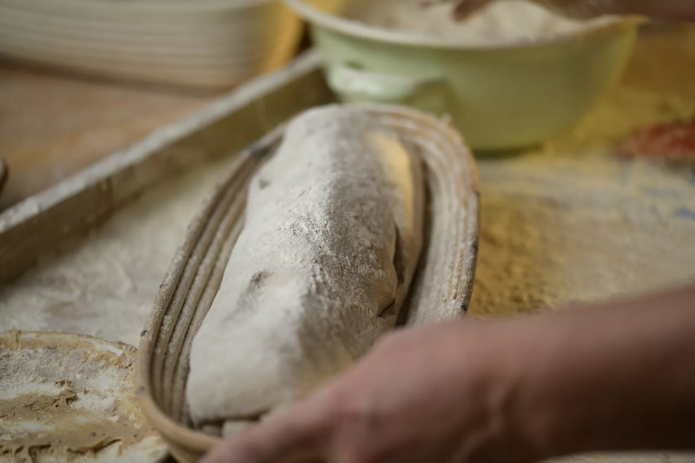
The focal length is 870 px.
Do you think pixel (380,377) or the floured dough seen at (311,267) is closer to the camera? Of the two, pixel (380,377) and the floured dough seen at (311,267), the one nearest the camera is pixel (380,377).
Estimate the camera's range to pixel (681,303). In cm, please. Measured from the camera, pixel (681,303) is 38.7 centimetres away.
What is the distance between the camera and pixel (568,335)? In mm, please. From the viewpoint of this photo, pixel (568,335) is 395 millimetres away.
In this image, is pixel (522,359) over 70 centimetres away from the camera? No
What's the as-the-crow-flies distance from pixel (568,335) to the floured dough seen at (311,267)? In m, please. As the crow flies, pixel (568,335) to the floured dough seen at (311,267) is 0.169 metres.
